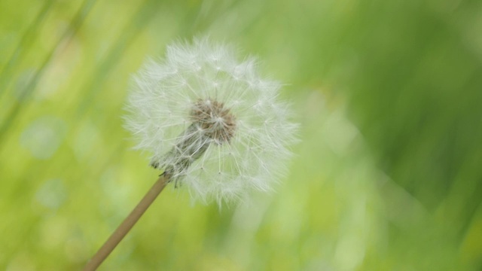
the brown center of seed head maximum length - 0.013 metres
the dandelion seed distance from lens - 0.228 metres
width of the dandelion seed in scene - 0.046 metres
